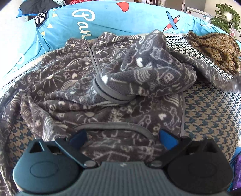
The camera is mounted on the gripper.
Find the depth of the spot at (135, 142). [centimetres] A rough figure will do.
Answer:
13 cm
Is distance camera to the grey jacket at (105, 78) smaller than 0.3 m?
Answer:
Yes
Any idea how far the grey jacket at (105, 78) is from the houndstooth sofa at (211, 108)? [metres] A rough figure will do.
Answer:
0.23 m
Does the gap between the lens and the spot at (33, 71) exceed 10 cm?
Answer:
Yes
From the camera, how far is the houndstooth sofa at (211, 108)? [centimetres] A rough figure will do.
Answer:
20 cm
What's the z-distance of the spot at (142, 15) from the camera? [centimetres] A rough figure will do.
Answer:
39 cm
